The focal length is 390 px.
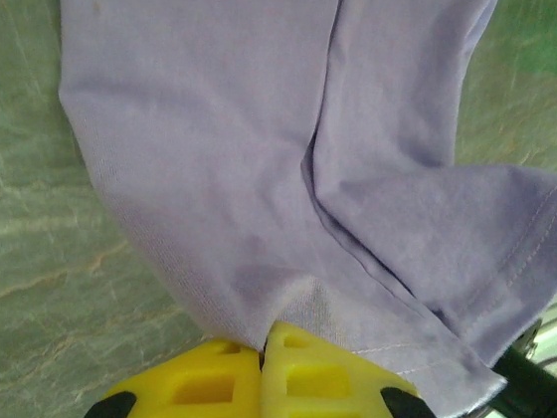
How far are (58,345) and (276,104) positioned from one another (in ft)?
0.43

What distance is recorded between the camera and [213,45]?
13.8 centimetres

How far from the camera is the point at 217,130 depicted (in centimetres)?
14.8

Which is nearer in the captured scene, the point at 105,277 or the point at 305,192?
the point at 105,277

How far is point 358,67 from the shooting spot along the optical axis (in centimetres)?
17.6

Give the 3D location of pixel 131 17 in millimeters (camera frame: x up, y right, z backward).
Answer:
(61, -47, -120)

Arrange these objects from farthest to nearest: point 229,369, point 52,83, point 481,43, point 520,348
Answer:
point 520,348 → point 481,43 → point 52,83 → point 229,369

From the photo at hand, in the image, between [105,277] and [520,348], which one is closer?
[105,277]

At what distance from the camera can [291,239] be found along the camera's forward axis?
0.561 feet

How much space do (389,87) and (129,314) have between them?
0.524 feet

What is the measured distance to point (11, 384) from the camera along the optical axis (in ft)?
0.49

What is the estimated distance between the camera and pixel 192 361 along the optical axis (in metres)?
0.07

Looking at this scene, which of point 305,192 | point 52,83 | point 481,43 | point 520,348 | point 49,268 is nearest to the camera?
point 52,83

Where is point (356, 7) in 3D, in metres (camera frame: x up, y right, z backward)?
(0.085, 0.033, -0.164)

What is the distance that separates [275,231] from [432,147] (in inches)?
4.12

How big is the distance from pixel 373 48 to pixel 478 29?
75mm

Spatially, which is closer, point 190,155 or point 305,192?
point 190,155

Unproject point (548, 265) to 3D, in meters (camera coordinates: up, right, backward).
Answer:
(-0.022, 0.106, -0.157)

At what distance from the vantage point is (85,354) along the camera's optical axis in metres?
0.16

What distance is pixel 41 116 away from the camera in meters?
0.12

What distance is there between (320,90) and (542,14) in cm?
17.9

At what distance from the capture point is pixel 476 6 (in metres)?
0.19

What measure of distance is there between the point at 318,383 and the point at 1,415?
0.15 metres
